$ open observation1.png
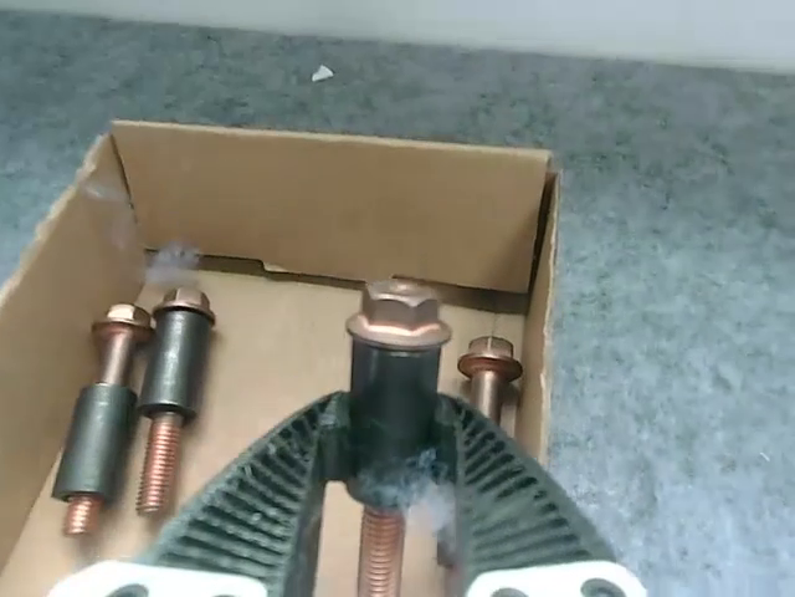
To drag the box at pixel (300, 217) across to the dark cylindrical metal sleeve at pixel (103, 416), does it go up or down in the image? down
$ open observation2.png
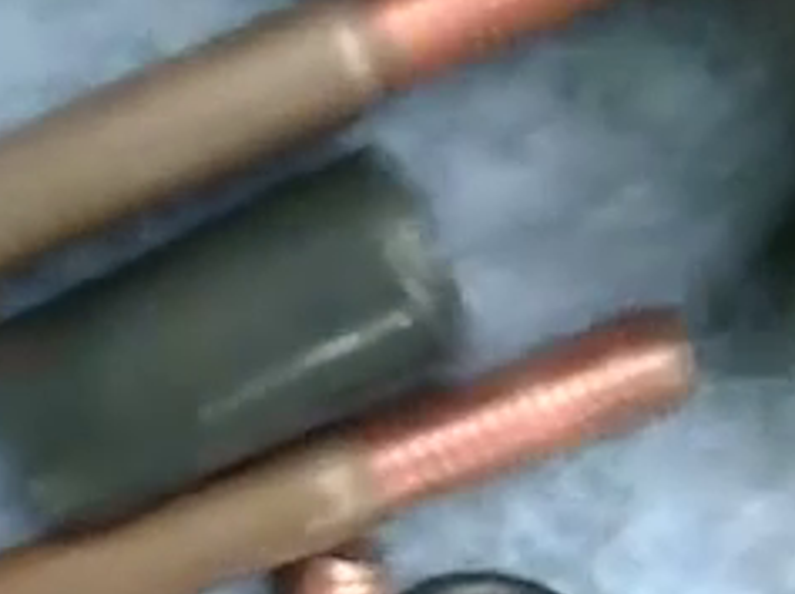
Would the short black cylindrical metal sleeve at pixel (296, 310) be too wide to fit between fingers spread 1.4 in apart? no
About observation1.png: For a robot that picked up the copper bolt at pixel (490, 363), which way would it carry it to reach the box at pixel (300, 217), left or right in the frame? left
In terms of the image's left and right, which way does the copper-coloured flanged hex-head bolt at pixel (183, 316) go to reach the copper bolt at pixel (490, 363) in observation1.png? right
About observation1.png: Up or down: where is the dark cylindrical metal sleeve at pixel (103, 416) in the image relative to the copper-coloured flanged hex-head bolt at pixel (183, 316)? down
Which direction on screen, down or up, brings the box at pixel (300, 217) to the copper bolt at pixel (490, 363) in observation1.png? down
